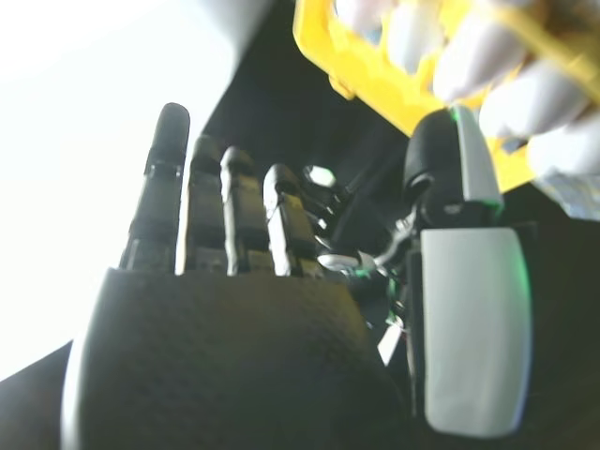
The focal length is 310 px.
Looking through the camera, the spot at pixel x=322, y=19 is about 31.0 cm away.
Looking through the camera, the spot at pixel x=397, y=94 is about 32.7 cm away.
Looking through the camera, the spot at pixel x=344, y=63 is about 32.8 cm away.
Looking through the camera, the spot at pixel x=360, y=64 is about 32.8 cm away.
